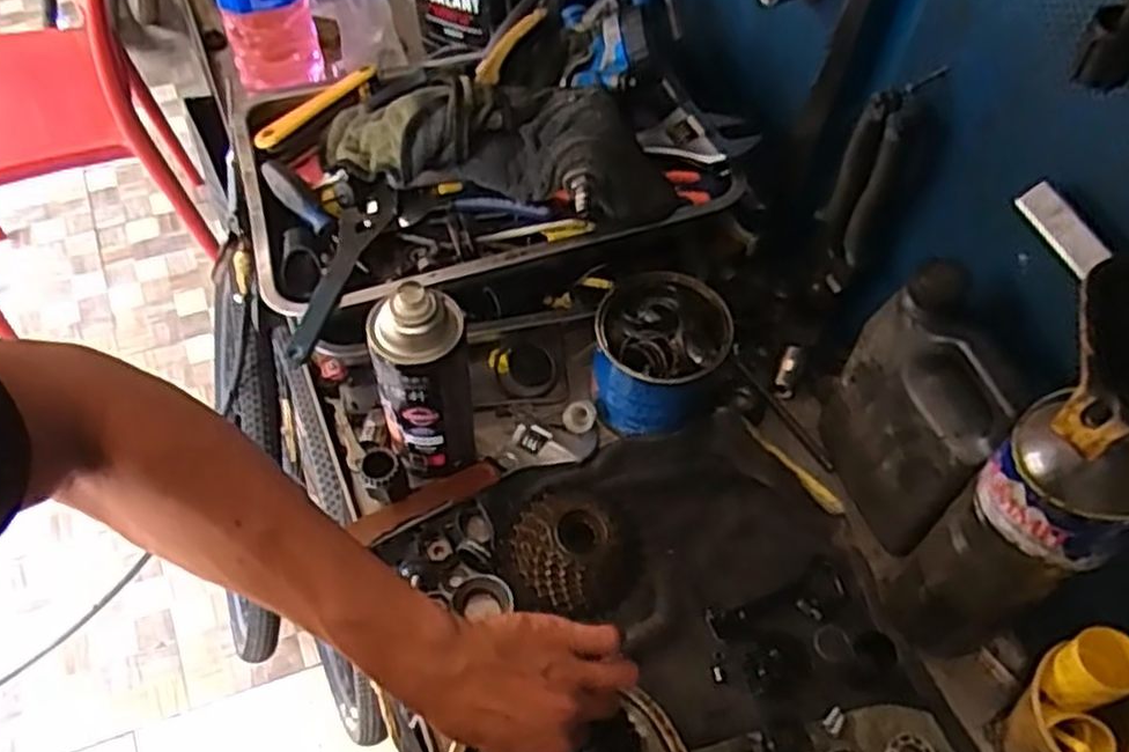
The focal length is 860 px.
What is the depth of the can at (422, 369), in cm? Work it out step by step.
Edges: (408, 281), (439, 478)
True span ≈ 14.3 cm
Apparent span = √((439 - 408)² + (478 - 281)²) = 199 px
Distance from the camera = focal length × true span / apparent span = 860 × 14.3 / 199 = 61.8 cm
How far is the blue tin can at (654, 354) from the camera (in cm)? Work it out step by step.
Edges: (661, 272), (661, 436)
True span ≈ 12.9 cm
Apparent span = 436 - 272 = 164 px
Distance from the camera = focal length × true span / apparent span = 860 × 12.9 / 164 = 67.6 cm
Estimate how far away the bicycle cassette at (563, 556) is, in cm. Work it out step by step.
Edges: (502, 555), (640, 555)
True span ≈ 10.2 cm
Apparent span = 640 - 502 = 138 px
Distance from the camera = focal length × true span / apparent span = 860 × 10.2 / 138 = 63.6 cm
